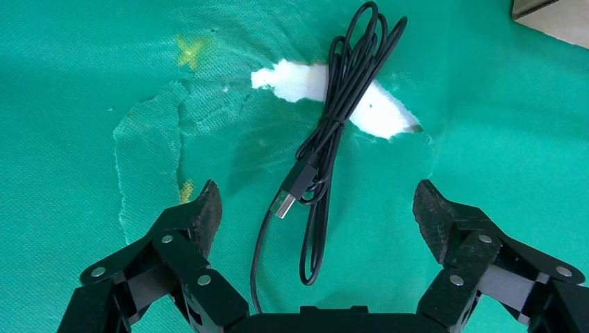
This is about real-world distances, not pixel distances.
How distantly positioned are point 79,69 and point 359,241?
0.177m

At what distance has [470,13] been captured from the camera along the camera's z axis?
0.201 meters

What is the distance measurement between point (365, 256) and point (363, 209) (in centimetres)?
2.9

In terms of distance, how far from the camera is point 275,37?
6.70 inches

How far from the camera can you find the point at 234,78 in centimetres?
16.5

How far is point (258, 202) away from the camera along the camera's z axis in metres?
0.170

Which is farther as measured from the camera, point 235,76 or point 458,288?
point 235,76

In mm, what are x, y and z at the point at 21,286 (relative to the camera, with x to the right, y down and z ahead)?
(-132, 56, 144)

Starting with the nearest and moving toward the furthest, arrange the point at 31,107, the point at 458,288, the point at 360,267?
1. the point at 458,288
2. the point at 31,107
3. the point at 360,267

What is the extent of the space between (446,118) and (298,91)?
0.101 metres

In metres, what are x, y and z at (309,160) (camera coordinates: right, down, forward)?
(0.007, -0.005, 0.165)

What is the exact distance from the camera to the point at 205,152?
0.534ft

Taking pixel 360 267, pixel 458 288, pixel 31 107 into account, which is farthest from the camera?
pixel 360 267

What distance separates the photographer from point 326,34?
17.7cm

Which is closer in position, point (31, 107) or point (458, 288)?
point (458, 288)

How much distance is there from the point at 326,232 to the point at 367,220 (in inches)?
1.06

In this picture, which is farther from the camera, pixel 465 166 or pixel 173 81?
pixel 465 166

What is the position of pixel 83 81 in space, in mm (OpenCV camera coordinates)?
(-106, -44, 149)

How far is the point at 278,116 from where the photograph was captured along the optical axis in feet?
0.563

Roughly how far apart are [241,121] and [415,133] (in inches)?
4.29

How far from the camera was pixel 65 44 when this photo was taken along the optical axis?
14.7cm

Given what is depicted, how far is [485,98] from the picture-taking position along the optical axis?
0.205 meters

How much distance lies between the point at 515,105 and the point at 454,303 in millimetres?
196
